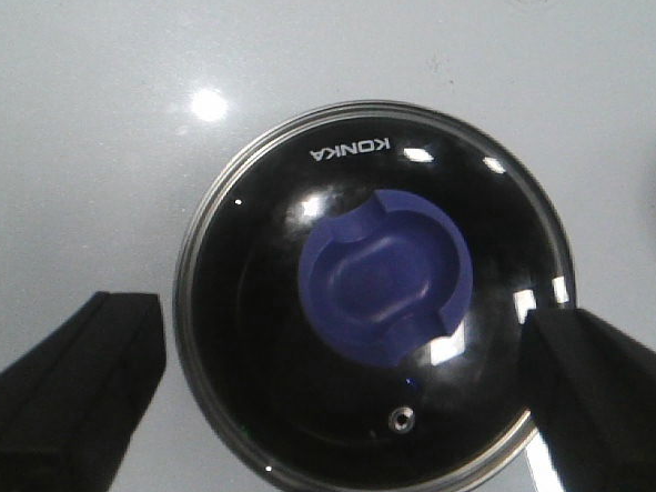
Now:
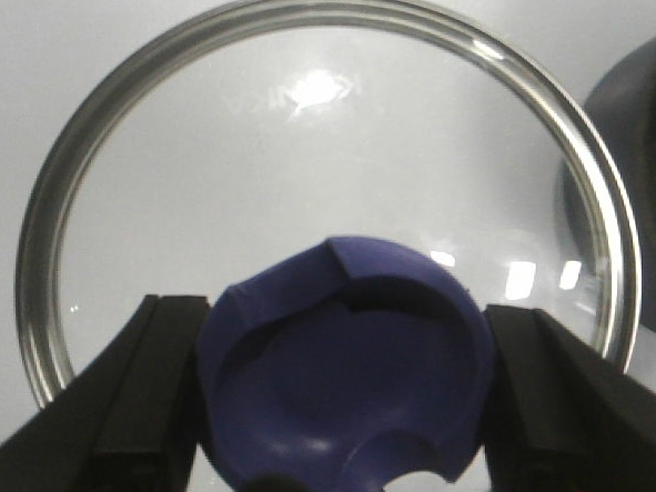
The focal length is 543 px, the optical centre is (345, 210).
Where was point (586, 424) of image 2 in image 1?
on the gripper
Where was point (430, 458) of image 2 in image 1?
on the gripper
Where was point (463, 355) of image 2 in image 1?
on the gripper
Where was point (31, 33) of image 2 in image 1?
out of view
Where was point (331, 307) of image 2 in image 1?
moved
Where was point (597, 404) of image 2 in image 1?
on the gripper
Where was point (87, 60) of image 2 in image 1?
out of view
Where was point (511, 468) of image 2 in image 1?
on the gripper
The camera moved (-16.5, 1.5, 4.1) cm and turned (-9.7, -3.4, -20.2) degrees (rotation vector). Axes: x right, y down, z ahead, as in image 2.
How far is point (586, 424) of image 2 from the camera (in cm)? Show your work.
Same point in image 1: it moves with the camera, so can't triangulate
Depth by eye: about 8.1 cm
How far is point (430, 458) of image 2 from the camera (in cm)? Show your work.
Same point in image 1: it moves with the camera, so can't triangulate
Depth by eye: about 9.3 cm
